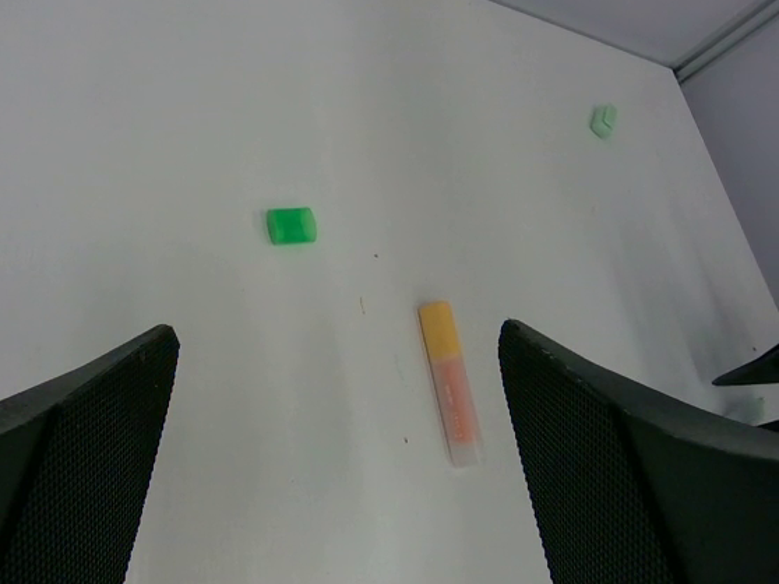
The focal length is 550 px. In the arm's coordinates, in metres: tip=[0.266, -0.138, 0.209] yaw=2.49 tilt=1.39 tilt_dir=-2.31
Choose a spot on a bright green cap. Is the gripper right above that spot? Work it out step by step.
Bright green cap: pixel (291, 225)
Going straight down, the gripper lands at: (185, 450)
Offset right in the picture ~ 0.050 m
Offset up in the picture ~ 0.152 m
Picture right, in the arm's axes = (cos(yaw), sin(yaw)) = (cos(2.49), sin(2.49)) = (-0.795, 0.606)
Picture up, in the arm's axes = (-sin(yaw), cos(yaw)) = (-0.606, -0.795)
Move = offset right * picture right + offset up * picture up = 0.050 * (-0.795, 0.606) + 0.152 * (-0.606, -0.795) = (-0.132, -0.091) m
Goal = tip + move = (0.266, -0.138) + (-0.132, -0.091) = (0.134, -0.229) m
Length of the move = sqrt((-0.132)**2 + (-0.091)**2) = 0.160 m
Lined up (within 0.02 m)? 0.160 >= 0.02, so no
